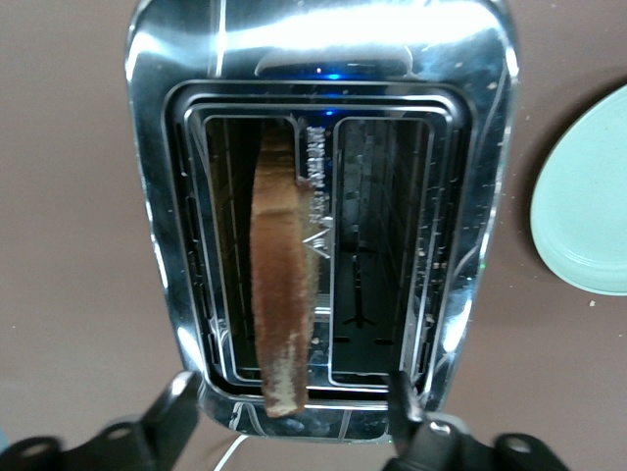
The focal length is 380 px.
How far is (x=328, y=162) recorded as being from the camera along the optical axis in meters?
0.152

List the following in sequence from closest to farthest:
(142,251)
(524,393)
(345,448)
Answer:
(142,251) → (524,393) → (345,448)

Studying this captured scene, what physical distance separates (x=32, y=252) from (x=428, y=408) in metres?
0.419

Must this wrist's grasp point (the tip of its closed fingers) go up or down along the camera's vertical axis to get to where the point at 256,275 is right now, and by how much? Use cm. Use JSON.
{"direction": "up", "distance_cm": 5.0}

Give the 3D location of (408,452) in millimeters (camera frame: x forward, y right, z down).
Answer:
(98, 24, 55)

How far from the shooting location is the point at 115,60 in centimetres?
31.0

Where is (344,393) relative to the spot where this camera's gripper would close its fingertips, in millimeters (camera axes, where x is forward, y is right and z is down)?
(47, 26, 24)

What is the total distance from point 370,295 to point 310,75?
13.8 centimetres

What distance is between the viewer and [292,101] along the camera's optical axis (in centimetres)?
14.1

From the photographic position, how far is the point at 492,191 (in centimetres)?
15.3

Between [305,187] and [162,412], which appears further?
[305,187]

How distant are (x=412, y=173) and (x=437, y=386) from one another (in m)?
0.118

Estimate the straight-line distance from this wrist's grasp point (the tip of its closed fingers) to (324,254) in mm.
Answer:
58

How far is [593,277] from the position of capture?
1.169 ft

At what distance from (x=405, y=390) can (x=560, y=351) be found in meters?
0.379

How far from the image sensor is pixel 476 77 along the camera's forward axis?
134mm

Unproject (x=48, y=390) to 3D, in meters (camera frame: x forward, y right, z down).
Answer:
(0.498, -0.355, 0.199)

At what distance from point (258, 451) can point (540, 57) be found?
1.851ft

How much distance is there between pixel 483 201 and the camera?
0.508 feet

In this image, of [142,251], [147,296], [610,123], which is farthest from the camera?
[147,296]

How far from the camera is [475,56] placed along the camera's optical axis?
0.431 feet

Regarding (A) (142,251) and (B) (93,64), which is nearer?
(B) (93,64)

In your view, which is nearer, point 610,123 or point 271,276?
point 271,276

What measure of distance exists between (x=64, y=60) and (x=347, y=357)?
32.8 centimetres

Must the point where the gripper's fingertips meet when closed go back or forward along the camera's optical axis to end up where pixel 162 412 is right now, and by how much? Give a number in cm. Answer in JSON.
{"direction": "back", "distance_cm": 4.4}

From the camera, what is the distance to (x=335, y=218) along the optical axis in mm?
164

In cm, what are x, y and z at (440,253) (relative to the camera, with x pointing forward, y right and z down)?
(16.7, 5.5, 0.6)
